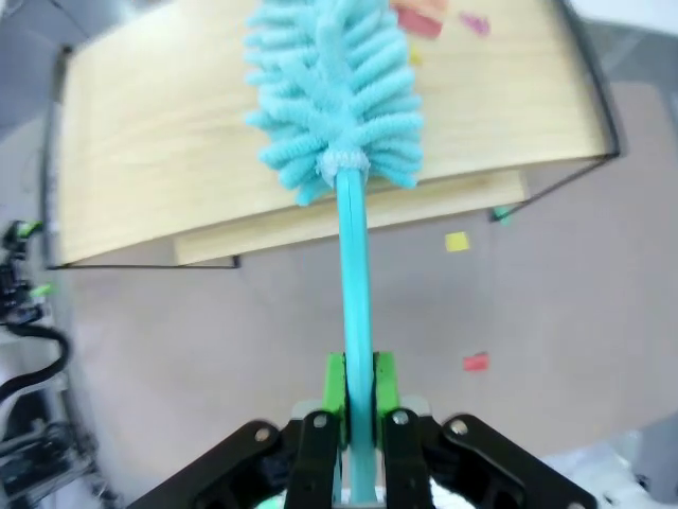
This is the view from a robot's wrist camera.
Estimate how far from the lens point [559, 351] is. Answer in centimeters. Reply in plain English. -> By my estimate, point [559, 351] is 47.9 centimeters from the camera.
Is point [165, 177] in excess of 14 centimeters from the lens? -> yep
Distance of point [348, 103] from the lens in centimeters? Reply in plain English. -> By my estimate, point [348, 103] is 14.1 centimeters from the camera.
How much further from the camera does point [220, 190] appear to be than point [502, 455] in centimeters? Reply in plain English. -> How much farther point [220, 190] is than point [502, 455] from the camera: 15.5 centimeters.
